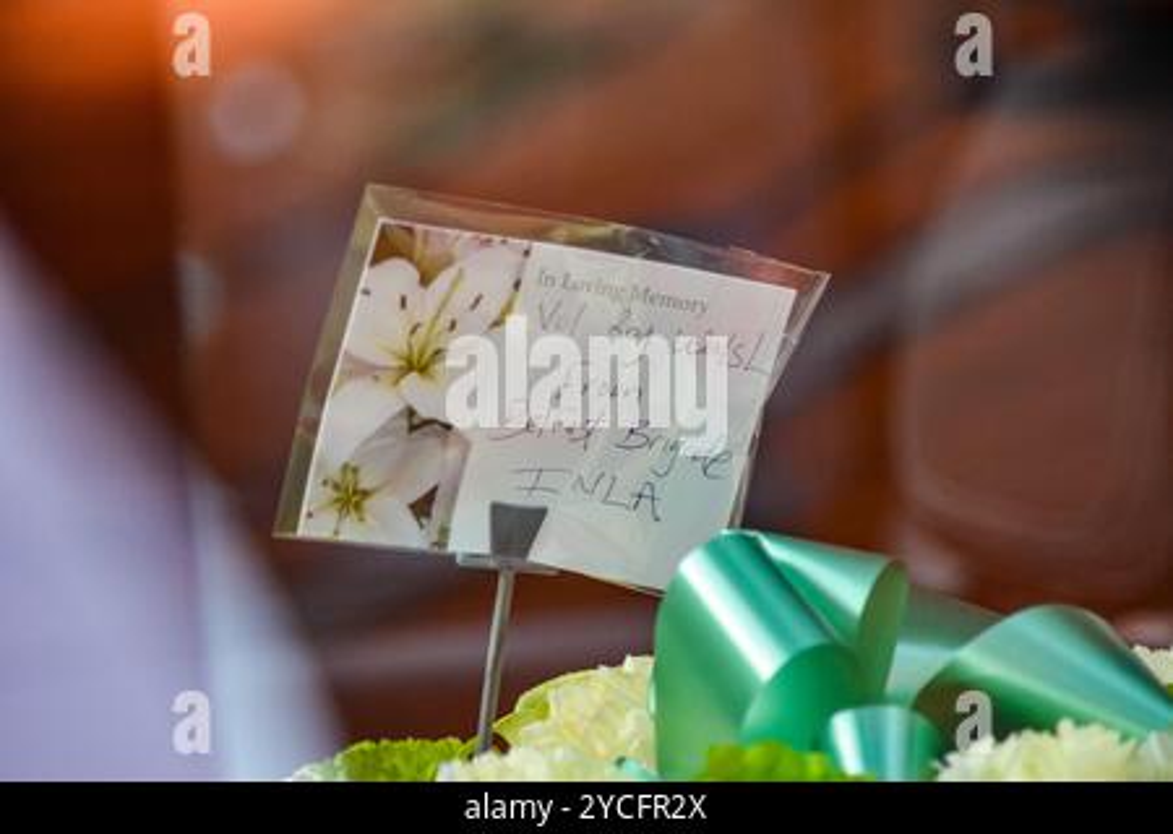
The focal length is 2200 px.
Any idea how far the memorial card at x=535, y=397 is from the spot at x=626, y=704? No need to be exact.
70 mm

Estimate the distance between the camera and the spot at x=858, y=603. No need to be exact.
426 mm

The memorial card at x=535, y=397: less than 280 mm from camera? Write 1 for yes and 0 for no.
0

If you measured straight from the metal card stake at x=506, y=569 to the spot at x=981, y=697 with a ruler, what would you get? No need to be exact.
113 mm

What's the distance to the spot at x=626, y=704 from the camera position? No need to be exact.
465 mm

